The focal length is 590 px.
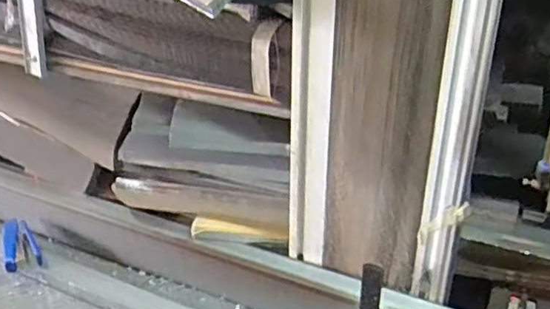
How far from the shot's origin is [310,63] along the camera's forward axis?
2.239 ft

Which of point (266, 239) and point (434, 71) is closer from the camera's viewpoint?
point (434, 71)

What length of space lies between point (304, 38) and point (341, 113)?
0.097m

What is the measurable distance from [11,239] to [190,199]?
0.301 metres

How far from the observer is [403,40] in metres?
0.608

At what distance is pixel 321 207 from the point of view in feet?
2.512

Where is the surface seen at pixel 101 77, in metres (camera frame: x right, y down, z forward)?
(-0.275, -0.122, 0.941)

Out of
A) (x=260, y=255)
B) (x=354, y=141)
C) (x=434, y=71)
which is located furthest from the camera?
(x=260, y=255)

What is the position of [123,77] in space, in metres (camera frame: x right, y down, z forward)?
(-0.232, -0.118, 0.909)

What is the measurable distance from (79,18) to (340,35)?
0.444 m

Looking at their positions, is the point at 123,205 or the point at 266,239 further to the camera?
the point at 123,205

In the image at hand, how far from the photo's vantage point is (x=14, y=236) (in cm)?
92.6

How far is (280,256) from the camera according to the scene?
0.828 meters

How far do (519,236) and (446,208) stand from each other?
122mm

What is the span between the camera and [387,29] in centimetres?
61.0

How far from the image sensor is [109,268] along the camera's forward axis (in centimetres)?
91.8

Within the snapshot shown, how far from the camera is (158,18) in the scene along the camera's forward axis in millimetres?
799

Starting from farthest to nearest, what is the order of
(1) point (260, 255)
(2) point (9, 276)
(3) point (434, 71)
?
(2) point (9, 276) > (1) point (260, 255) > (3) point (434, 71)

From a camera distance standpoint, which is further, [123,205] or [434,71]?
[123,205]

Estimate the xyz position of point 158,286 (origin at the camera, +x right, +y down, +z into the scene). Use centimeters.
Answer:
(-17.6, 19.9, 89.2)

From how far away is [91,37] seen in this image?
2.905 feet

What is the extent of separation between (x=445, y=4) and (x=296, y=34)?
6.75 inches

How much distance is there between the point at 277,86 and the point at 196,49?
13.5 cm
